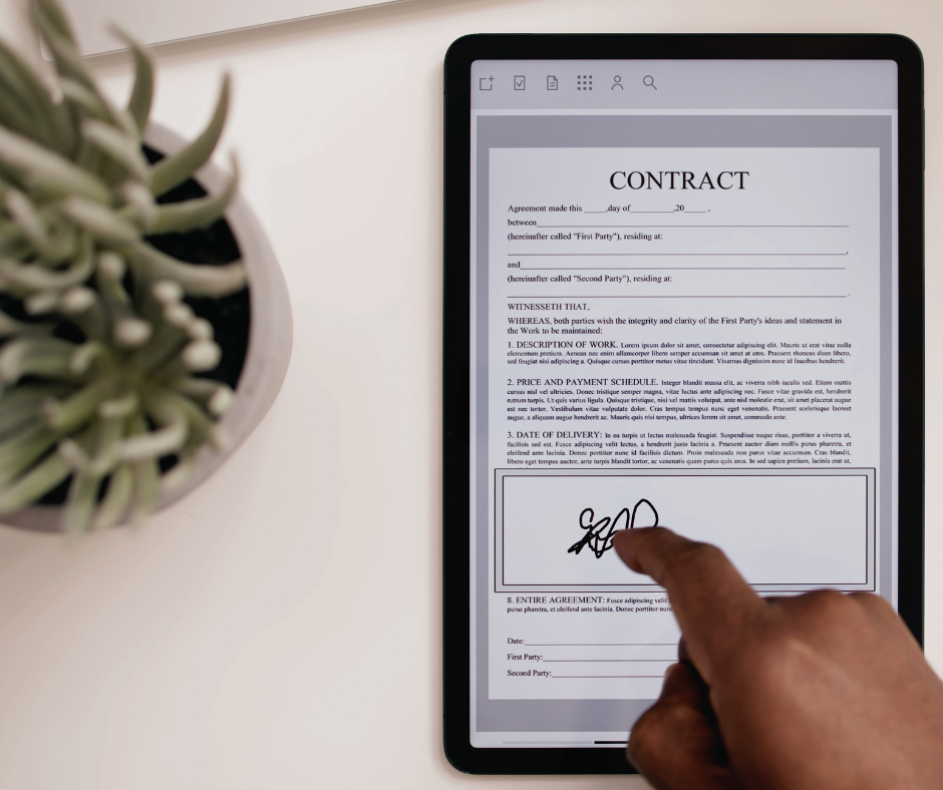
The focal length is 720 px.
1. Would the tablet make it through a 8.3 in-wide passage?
Yep
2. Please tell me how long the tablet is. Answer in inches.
10.3 in
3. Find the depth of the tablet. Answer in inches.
9.7 in
